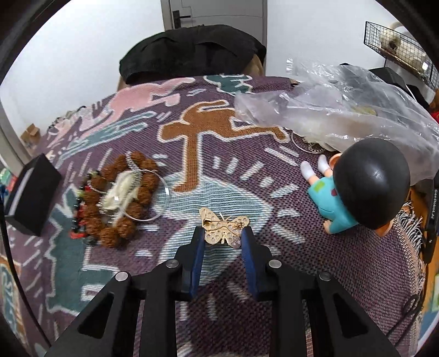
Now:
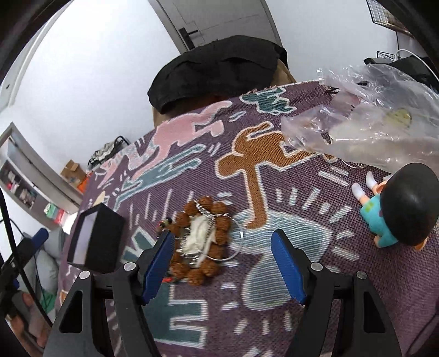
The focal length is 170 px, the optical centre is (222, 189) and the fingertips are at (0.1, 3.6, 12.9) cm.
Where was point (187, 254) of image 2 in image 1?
[106, 210]
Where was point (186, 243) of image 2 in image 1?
[106, 197]
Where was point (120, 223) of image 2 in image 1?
[56, 179]
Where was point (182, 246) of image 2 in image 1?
[102, 200]
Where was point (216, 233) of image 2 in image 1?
[140, 189]
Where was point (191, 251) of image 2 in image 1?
[110, 206]
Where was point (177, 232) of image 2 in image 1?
[102, 186]
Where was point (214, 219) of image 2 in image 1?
[141, 174]
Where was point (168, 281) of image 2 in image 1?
[81, 238]
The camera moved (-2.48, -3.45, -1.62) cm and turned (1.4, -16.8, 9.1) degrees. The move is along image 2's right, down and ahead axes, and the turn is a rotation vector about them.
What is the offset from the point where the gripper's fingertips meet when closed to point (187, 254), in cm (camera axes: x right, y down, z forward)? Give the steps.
Match in image 1: (106, 210)
Lens distortion: noticeable, but triangulation still works here
Corrected for the turn = (106, 210) rotated by (-1.4, 16.8, -9.1) degrees = (172, 223)
Disparity in y = 223 − 254 = -31 px
Pixels from centre = 223 − 189 = 34 px
Depth = (focal length × move down − pixels from centre × move ahead) ÷ disparity = (170 × (-3.45) − 34 × (-1.62)) ÷ (-31) = (-586.5 − (-55.08)) ÷ (-31) = -531.42 ÷ (-31) = 17.1 cm
Right of the camera ≈ -3.7 cm
Down from the camera ≈ 7.1 cm
From the fingertips = (right, down, depth) − fingertips = (-3.7, 7.1, 17.1) − (0.1, 3.6, 12.9) = (-3.8, 3.5, 4.2) cm
Is that point where the fingertips would close? no
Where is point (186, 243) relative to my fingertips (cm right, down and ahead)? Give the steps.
Match in image 1: (106, 197)
Lens distortion: noticeable, but triangulation still works here
Corrected for the turn = (106, 197) rotated by (-1.4, 16.8, -9.1) degrees = (171, 212)
Disparity in y = 212 − 243 = -31 px
Pixels from centre = 212 − 189 = 23 px
Depth = (focal length × move down − pixels from centre × move ahead) ÷ disparity = (170 × (-3.45) − 23 × (-1.62)) ÷ (-31) = (-586.5 − (-37.26)) ÷ (-31) = -549.24 ÷ (-31) = 17.7 cm
Right of the camera ≈ -4.0 cm
Down from the camera ≈ 6.0 cm
From the fingertips = (right, down, depth) − fingertips = (-4.0, 6.0, 17.7) − (0.1, 3.6, 12.9) = (-4.1, 2.4, 4.8) cm
Is that point where the fingertips would close? no
